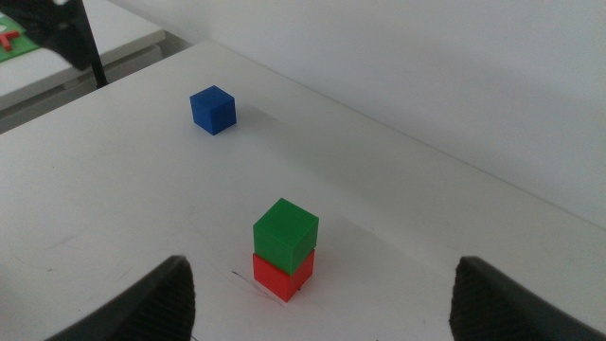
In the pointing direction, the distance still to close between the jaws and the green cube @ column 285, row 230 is 28.3 centimetres.
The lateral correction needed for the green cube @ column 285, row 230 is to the left.
